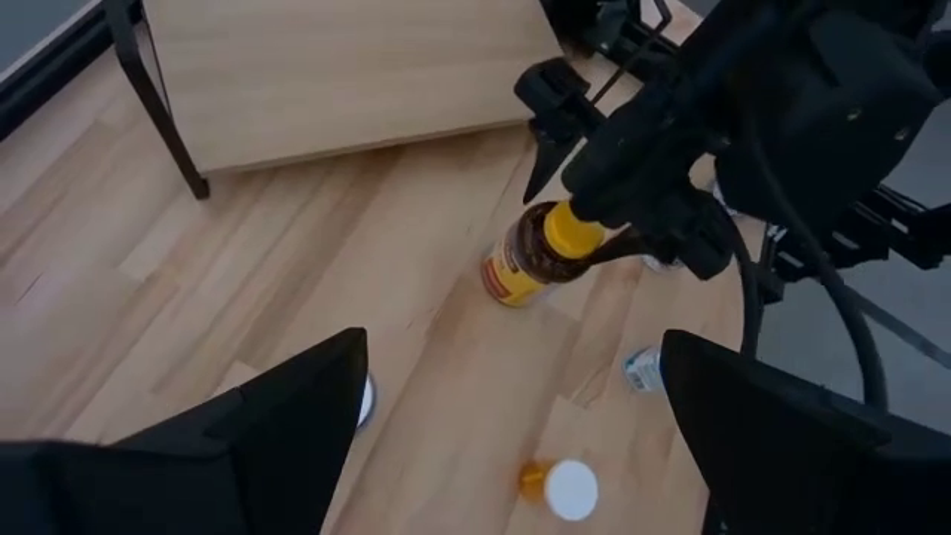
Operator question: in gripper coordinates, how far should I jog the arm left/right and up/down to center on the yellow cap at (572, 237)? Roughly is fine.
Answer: 2 in right, 2 in down
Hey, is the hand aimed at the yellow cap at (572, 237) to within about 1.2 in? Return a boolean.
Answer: false
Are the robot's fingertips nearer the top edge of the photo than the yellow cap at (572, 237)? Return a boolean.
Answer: false
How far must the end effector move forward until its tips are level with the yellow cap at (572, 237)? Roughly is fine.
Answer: approximately 10 in
